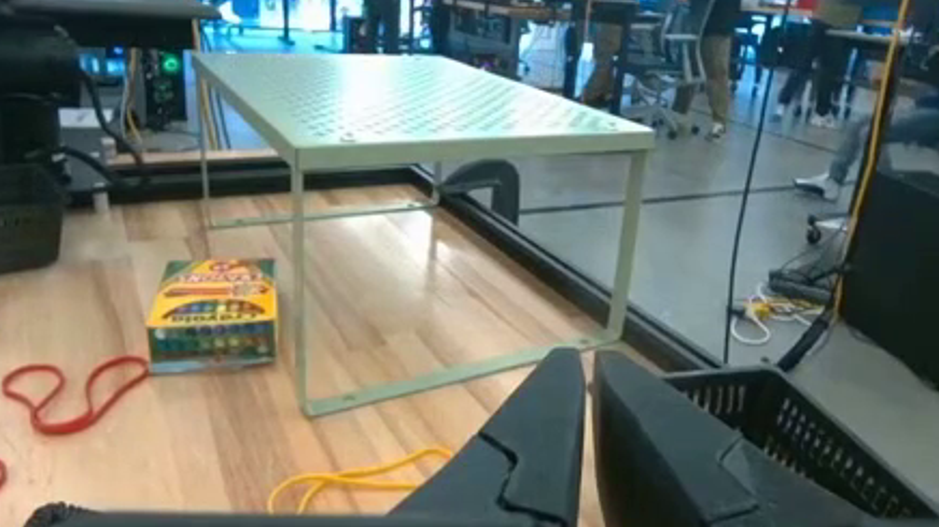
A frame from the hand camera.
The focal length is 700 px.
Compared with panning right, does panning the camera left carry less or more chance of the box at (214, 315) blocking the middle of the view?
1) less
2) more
2
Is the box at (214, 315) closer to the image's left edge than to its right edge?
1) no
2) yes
2
